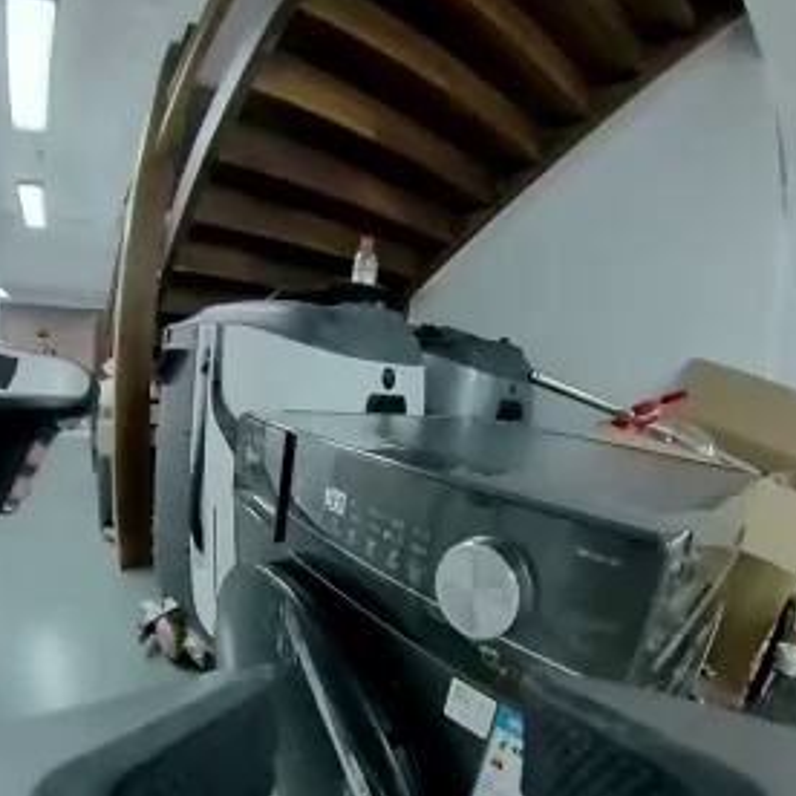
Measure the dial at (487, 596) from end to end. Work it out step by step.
Real span ~ 6.2 cm
Endpoints: (461, 544), (505, 632)
Apparent span = sqrt((505 - 461)**2 + (632 - 544)**2) = 98 px
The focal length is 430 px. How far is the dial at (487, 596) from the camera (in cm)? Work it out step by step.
Distance from the camera = focal length * real span / apparent span = 430 * 6.2 / 98 = 27.2 cm
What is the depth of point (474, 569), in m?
0.273
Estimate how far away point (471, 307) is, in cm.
201.0
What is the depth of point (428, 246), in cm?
203.7
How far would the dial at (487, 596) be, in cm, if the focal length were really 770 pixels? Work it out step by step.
Distance from the camera = focal length * real span / apparent span = 770 * 6.2 / 98 = 48.7 cm
